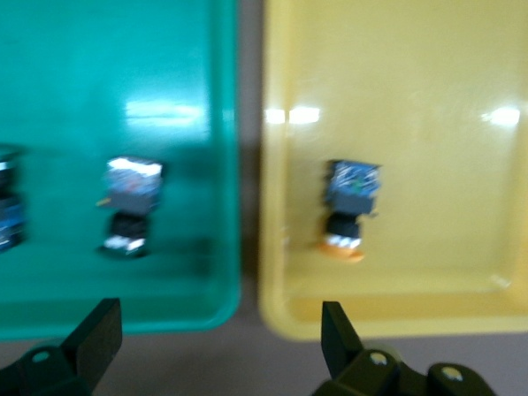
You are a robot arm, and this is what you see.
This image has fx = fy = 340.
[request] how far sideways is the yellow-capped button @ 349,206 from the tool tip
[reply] Right by 91 mm.
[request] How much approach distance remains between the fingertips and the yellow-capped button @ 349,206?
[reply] Around 105 mm.
